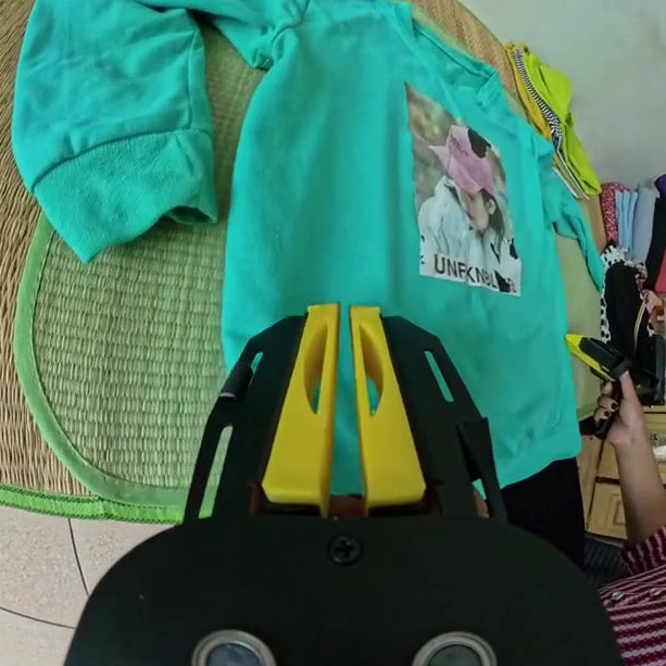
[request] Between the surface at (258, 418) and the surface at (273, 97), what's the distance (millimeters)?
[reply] Roughly 208 mm in a straight line.
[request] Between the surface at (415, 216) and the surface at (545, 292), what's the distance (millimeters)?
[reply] Roughly 291 mm in a straight line.
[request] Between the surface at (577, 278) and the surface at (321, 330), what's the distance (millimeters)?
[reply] Roughly 701 mm in a straight line.
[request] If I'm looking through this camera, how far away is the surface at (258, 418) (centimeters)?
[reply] The depth is 7.9 cm.
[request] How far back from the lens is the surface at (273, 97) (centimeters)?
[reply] Approximately 17.1 cm.
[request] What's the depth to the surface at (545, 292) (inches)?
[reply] Estimated at 15.4 in.
